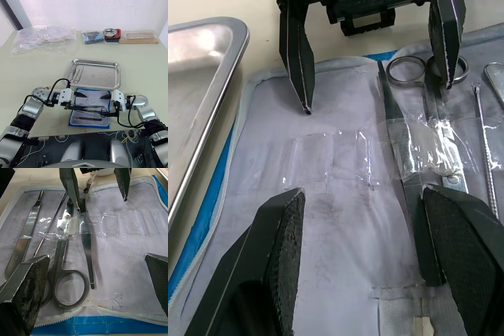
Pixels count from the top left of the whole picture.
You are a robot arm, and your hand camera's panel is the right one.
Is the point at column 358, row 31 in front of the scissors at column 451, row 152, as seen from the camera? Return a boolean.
false
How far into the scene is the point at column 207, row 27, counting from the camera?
20 cm
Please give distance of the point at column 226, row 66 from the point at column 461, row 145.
14 cm
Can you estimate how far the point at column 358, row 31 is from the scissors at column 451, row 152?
12 cm
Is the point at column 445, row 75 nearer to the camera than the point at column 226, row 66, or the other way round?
the point at column 445, row 75
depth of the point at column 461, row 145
12 cm
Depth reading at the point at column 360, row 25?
19 cm
